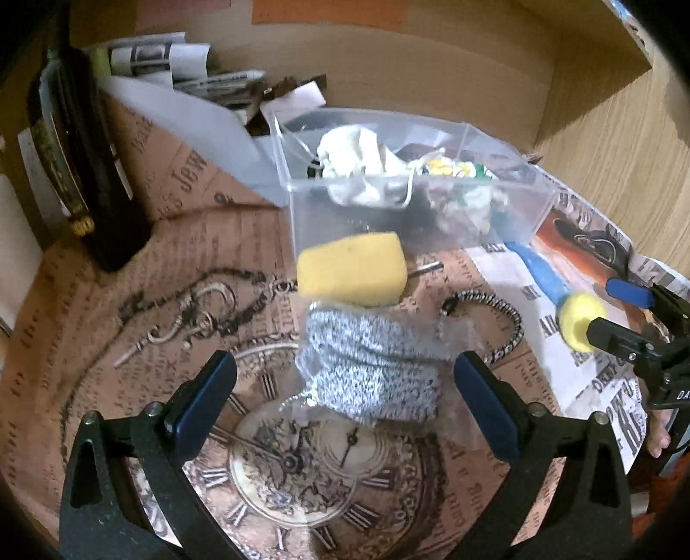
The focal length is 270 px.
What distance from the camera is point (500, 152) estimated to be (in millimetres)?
245

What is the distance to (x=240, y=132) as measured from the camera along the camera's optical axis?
0.725ft

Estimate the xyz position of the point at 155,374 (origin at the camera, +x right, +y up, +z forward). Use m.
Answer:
(-0.107, -0.054, 0.114)

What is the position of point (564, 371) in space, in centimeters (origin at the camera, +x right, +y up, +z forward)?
(15.6, -6.7, 13.1)

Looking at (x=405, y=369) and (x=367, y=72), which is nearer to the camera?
(x=405, y=369)

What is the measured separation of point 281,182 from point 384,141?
0.23 m

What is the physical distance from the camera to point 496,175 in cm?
26.1

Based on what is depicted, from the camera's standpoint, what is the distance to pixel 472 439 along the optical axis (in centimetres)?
10.5

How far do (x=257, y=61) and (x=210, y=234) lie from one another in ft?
0.84

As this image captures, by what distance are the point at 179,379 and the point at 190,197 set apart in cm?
15.3

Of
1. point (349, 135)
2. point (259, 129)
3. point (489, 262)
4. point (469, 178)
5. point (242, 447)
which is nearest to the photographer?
point (242, 447)

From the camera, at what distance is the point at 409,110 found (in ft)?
1.11

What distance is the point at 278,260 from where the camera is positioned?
0.19 m

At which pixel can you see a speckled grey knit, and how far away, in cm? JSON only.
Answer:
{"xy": [370, 366], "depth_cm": 11.3}

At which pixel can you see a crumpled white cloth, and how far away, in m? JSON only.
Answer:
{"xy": [353, 160], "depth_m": 0.171}

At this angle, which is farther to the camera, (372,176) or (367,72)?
(367,72)

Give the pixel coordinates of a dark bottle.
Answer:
(73, 172)

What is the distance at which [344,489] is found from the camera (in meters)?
0.09

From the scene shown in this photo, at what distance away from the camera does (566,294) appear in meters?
0.19

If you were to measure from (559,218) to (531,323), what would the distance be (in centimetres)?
26.7
